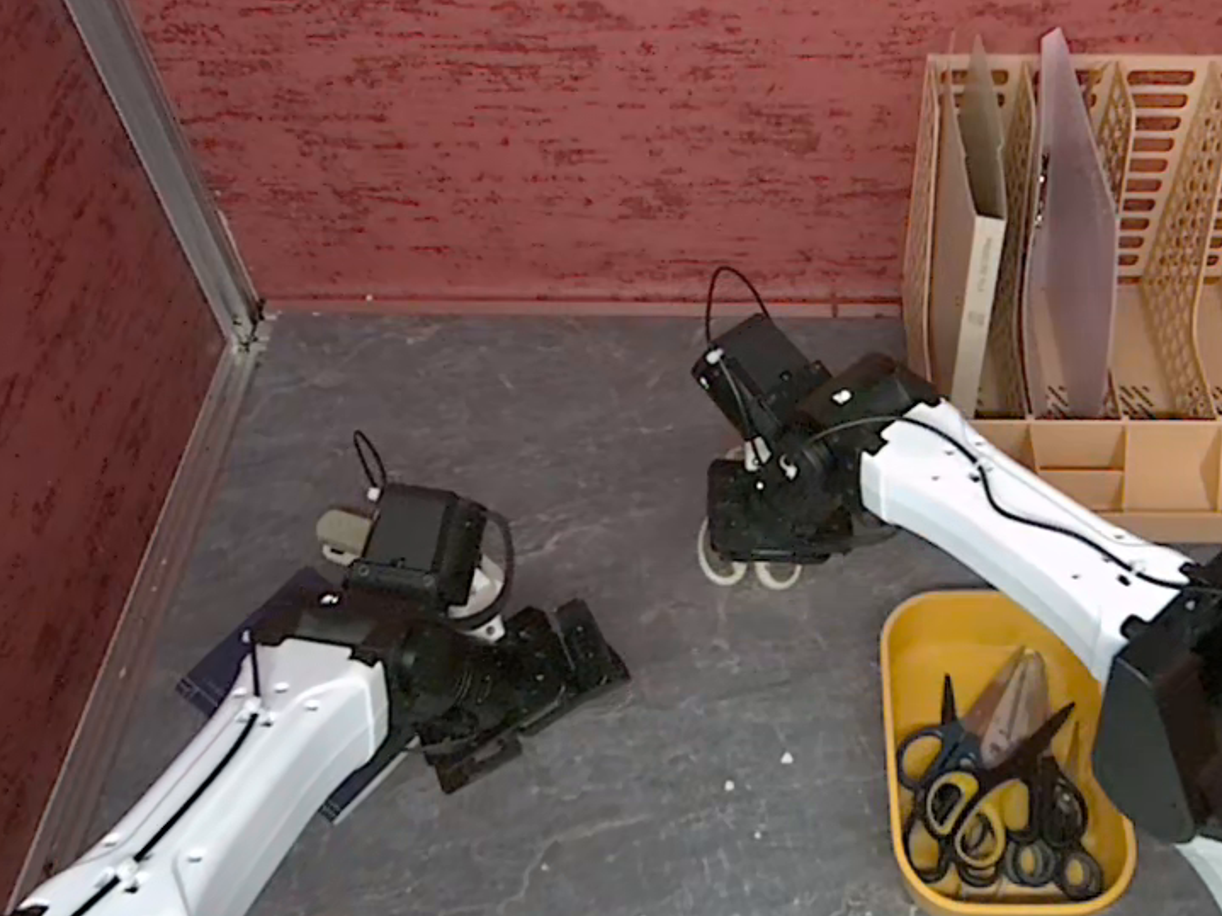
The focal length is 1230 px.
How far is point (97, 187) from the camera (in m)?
1.024
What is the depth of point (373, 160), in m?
1.130
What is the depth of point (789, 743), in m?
0.948
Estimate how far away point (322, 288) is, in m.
1.262
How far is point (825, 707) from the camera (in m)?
0.964
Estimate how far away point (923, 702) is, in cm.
96.4
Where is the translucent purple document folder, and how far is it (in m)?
(1073, 350), 1.190 m
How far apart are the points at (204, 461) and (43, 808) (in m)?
0.338
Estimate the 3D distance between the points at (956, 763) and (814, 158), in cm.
55.2
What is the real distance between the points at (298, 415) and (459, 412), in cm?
15.3
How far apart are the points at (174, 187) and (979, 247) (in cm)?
73.9
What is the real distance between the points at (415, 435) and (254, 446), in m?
0.148
